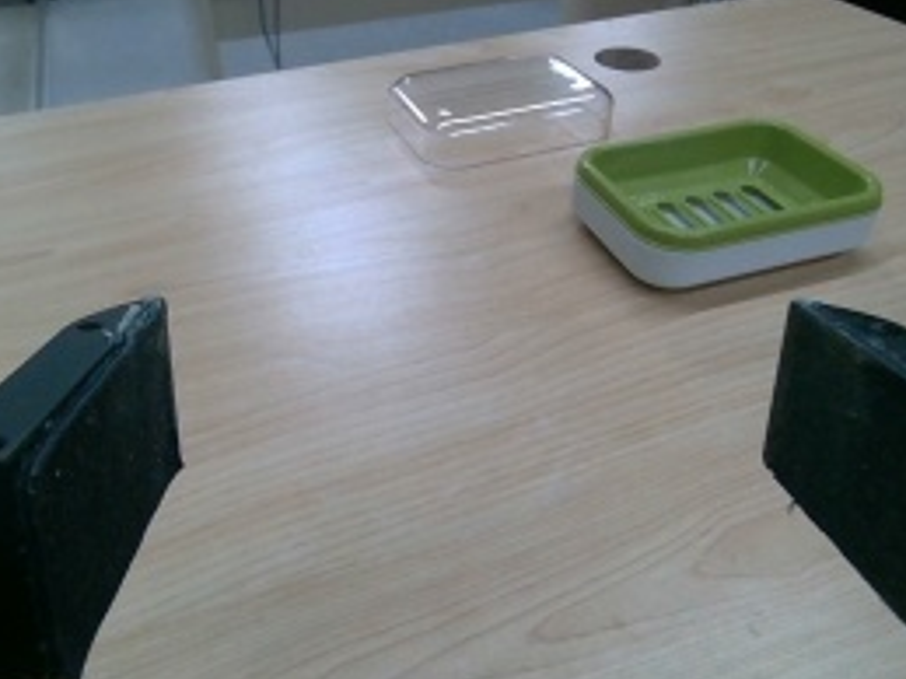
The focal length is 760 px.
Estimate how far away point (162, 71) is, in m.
2.35
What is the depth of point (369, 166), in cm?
46.4
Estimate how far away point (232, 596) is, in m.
0.25
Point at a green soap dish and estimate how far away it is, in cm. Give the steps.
Location: (718, 201)
Endpoints: (589, 225), (871, 175)
Apparent size = sqrt((871 - 589)^2 + (225 - 175)^2) = 286 px
Real size: about 13.7 cm
Depth = focal length * real size / apparent size = 760 * 13.7 / 286 = 36.4 cm
